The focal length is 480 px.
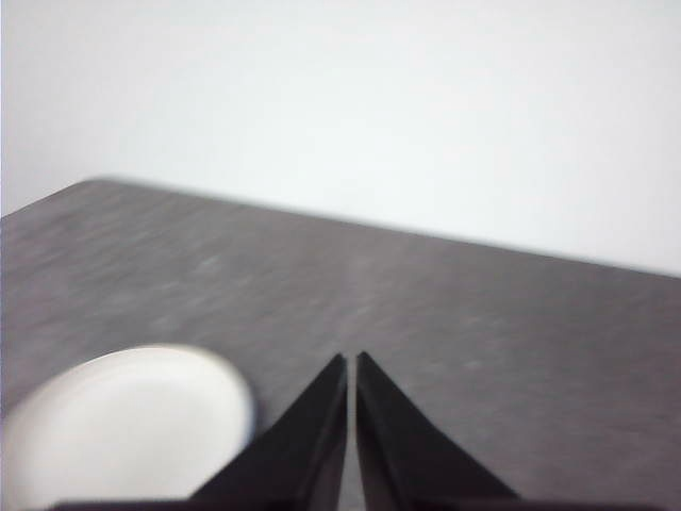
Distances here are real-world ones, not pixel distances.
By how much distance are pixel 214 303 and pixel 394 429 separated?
0.58m

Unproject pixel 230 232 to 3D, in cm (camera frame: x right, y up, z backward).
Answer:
(-19.6, 3.6, -79.3)

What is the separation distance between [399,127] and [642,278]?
0.40 meters

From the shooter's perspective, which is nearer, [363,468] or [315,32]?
[363,468]

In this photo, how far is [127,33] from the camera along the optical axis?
0.79 metres

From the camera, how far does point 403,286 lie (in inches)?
26.03

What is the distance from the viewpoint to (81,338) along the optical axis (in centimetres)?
57.7

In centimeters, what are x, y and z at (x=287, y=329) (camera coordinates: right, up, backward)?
(-7.5, -9.3, -58.8)

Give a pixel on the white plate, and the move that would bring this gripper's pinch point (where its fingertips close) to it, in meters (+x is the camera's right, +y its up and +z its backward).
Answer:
(122,427), offset (-0.217, -0.136, -0.338)

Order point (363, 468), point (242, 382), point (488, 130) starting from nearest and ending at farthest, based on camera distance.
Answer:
point (363, 468) < point (242, 382) < point (488, 130)

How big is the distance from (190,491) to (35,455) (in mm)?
157

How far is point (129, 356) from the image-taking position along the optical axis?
51.5 centimetres

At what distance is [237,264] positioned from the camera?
0.71 m

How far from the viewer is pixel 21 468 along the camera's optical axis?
1.384 ft

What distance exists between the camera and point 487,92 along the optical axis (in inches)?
25.50

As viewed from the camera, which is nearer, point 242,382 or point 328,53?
point 242,382

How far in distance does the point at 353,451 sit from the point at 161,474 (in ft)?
0.55

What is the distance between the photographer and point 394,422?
3.39 inches
